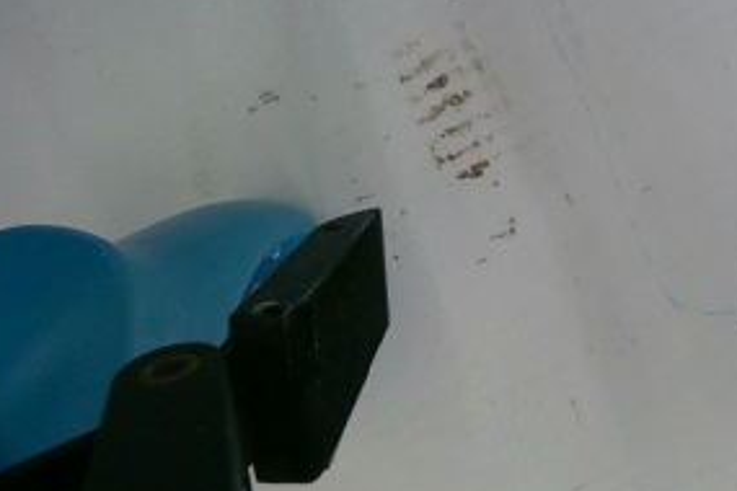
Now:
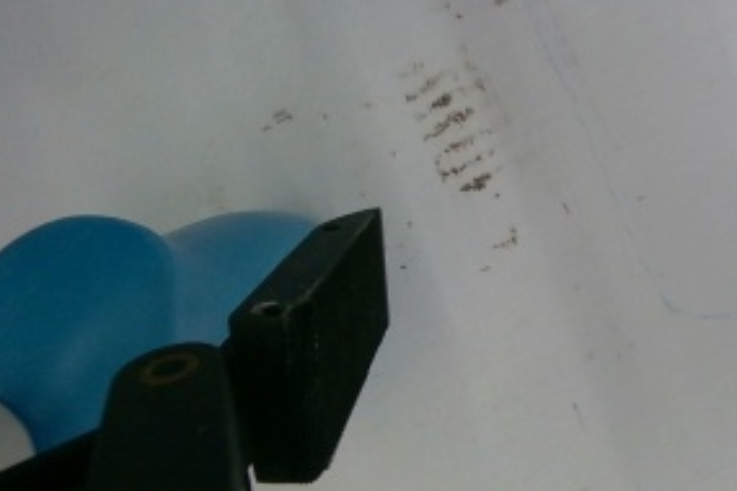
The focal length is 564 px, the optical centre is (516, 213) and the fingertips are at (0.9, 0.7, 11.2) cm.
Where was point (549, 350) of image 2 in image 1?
[547, 344]
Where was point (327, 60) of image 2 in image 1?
[315, 37]
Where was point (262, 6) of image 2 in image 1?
out of view
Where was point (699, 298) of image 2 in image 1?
[704, 293]
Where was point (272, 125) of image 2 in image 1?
[259, 106]
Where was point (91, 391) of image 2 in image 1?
[40, 414]
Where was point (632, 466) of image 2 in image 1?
[630, 463]
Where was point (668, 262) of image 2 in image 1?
[673, 255]
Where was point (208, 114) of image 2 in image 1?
[190, 95]
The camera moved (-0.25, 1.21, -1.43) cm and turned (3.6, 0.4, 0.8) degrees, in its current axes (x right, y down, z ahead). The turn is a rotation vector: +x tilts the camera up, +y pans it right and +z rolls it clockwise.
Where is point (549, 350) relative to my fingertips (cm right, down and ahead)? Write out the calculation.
Match in image 1: (547, 344)
Lens distortion: small
Without the rotation = (547, 344) rotated by (-3.6, -0.4, -0.8) degrees = (546, 381)
Disparity in y = 381 − 350 = 31 px
Pixels from centre = 381 − 213 = 168 px
Depth = (focal length × move down − pixels from centre × move ahead) ÷ disparity = (564 × 1.21 − 168 × (-1.43)) ÷ 31 = (682.44 − (-240.24)) ÷ 31 = 922.68 ÷ 31 = 29.8 cm
Right of the camera = (x − centre x) × depth ÷ focal length = (549 − 516) × 29.8 ÷ 564 = 1.7 cm
Down from the camera = (y − centre y) × depth ÷ focal length = (350 − 213) × 29.8 ÷ 564 = 7.2 cm
Offset = (right, down, depth) − fingertips = (1.7, 7.2, 29.8) − (0.9, 0.7, 11.2) = (0.8, 6.5, 18.6) cm
Would the fingertips close on that exact spot? no
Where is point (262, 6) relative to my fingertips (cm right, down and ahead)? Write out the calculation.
Match in image 1: out of view, so can't triangulate
Depth by eye ≈ 28.1 cm
Right of the camera = (x − centre x) × depth ÷ focal length = (262 − 516) × 28.1 ÷ 564 = -12.7 cm
Down from the camera = (y − centre y) × depth ÷ focal length = (6 − 213) × 28.1 ÷ 564 = -10.3 cm
Offset = (right, down, depth) − fingertips = (-12.7, -10.3, 28.1) − (0.9, 0.7, 11.2) = (-13.6, -11.0, 16.9) cm
Would the fingertips close on that exact spot? no
